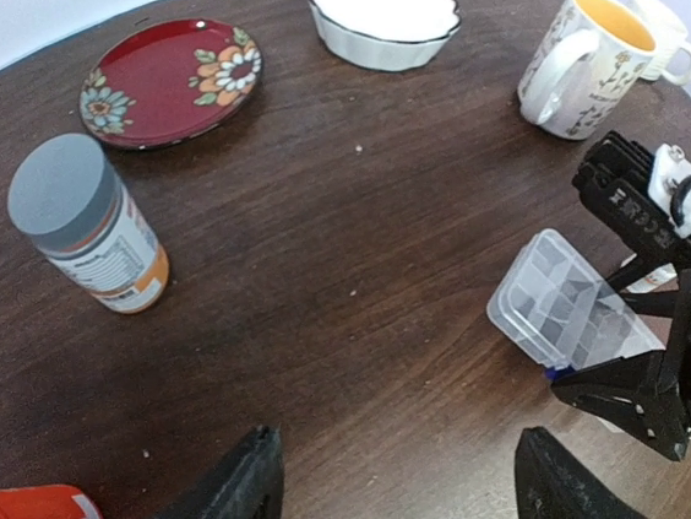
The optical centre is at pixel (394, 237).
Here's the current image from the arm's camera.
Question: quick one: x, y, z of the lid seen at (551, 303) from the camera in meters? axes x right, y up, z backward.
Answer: (0.083, -0.036, -0.208)

